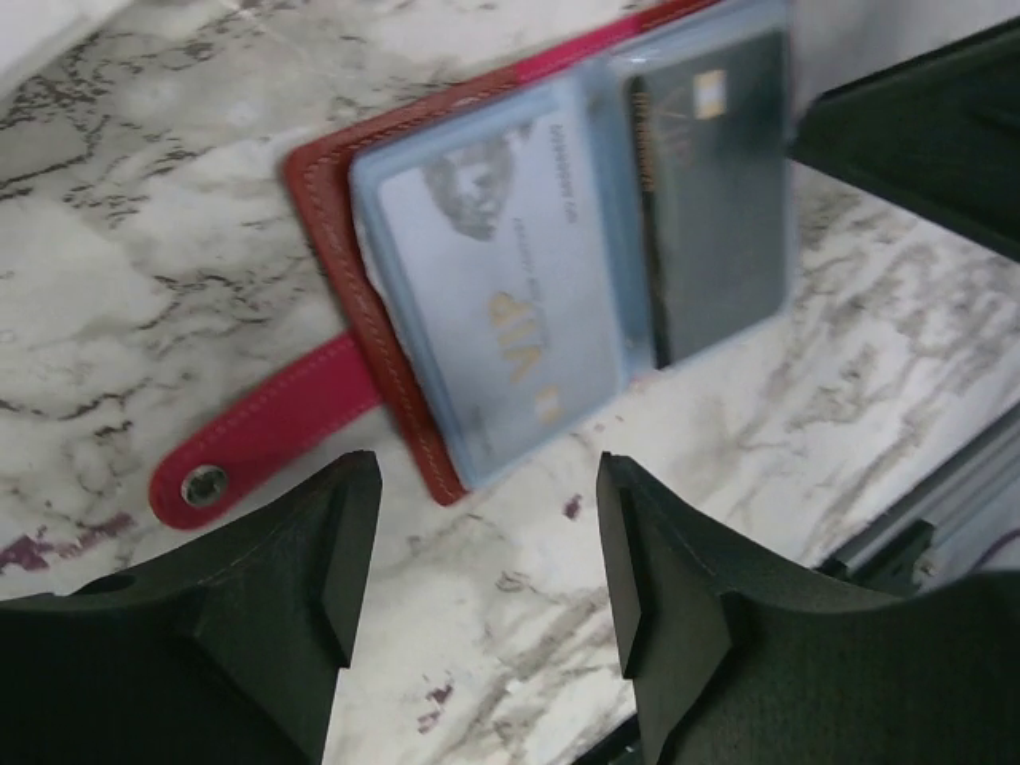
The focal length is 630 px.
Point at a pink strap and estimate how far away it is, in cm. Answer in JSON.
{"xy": [324, 391], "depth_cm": 15.2}
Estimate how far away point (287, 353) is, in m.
0.144
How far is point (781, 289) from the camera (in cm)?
20.8
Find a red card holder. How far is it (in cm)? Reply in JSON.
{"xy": [362, 370], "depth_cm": 15.5}
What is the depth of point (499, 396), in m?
0.170
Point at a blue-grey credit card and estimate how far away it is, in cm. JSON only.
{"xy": [490, 254], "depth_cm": 15.2}
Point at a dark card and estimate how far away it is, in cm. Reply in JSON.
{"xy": [706, 112], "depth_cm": 16.5}
